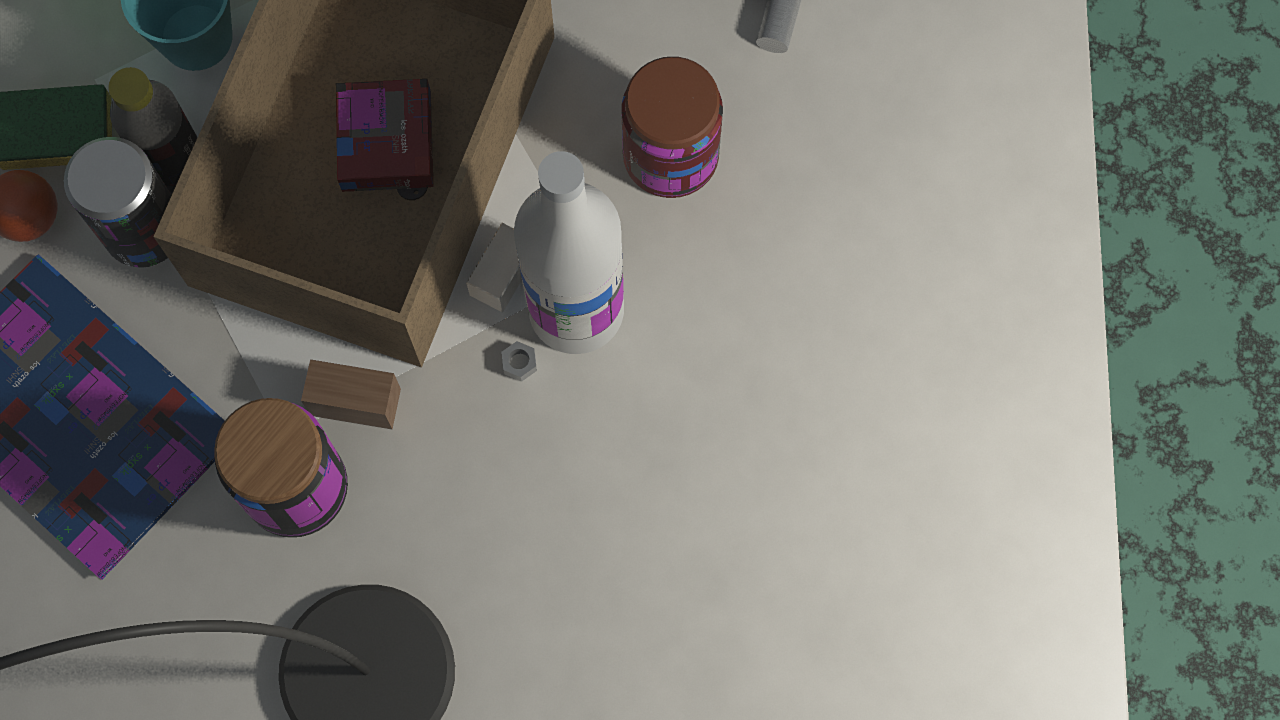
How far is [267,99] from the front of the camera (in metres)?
1.690

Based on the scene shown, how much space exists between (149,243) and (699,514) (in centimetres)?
47.5

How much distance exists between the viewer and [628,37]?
5.675 feet

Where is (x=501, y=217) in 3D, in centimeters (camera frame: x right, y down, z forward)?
(-11.1, -11.4, 168.7)

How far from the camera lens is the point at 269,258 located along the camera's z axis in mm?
1675

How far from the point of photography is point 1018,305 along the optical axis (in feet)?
5.465

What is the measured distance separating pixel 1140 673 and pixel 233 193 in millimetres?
1263

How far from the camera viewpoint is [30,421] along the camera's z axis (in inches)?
64.34

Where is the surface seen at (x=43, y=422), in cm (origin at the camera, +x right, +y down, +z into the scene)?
(-46.4, 4.9, 163.4)

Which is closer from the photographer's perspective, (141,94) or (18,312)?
(141,94)

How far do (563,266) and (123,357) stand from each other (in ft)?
1.318

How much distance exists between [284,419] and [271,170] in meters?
0.273

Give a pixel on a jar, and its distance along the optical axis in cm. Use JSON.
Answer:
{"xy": [671, 127], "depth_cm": 158.3}

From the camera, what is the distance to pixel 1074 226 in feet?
5.523

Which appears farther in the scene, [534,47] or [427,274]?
[534,47]

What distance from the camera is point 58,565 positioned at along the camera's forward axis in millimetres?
1613

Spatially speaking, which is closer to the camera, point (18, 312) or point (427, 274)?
point (427, 274)

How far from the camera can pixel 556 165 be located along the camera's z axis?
1.378 metres

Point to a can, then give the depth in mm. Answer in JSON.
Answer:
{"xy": [119, 198], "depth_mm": 1563}
